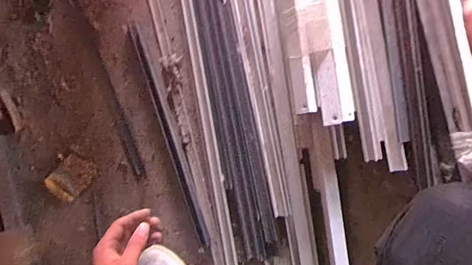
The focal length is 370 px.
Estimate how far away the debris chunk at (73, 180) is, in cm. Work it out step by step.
Endpoints: (87, 160), (53, 195)
Real size ≈ 9.9 cm
Size in pixels = √((87 − 53)² + (195 − 160)²) = 49 px
Depth = focal length × real size ÷ size in pixels = 370 × 9.9 ÷ 49 = 74.8 cm
